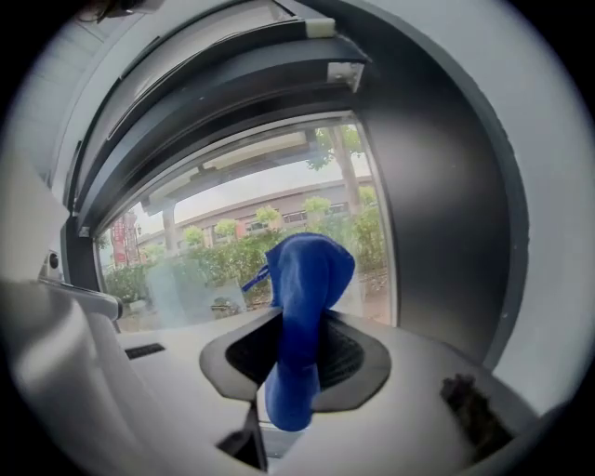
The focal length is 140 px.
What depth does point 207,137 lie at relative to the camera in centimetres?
13.6

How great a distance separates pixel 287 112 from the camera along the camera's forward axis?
0.132 m

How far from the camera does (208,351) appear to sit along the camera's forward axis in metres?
0.044

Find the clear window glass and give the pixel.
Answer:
[215, 260]

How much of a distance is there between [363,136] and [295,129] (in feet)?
0.287

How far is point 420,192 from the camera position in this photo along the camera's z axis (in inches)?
3.59

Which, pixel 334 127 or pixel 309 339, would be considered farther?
pixel 334 127

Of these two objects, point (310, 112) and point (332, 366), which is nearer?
point (332, 366)

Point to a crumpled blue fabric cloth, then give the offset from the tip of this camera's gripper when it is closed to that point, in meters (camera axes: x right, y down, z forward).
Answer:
[306,271], offset (0.012, -0.032, -0.016)

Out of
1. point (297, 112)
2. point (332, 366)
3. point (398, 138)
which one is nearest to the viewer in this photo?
point (332, 366)

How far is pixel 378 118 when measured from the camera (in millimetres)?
102

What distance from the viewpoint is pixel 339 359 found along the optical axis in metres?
0.065

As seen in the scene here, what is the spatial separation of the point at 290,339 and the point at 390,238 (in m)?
0.136

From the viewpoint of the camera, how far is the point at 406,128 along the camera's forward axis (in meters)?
0.080

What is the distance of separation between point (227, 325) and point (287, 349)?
0.043 m

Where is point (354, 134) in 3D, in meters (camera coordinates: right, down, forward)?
(0.069, -0.131, 0.144)

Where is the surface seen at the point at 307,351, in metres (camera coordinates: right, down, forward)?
(0.005, 0.075, 0.079)

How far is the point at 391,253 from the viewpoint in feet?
0.450

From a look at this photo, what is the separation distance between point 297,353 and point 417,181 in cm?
15.9
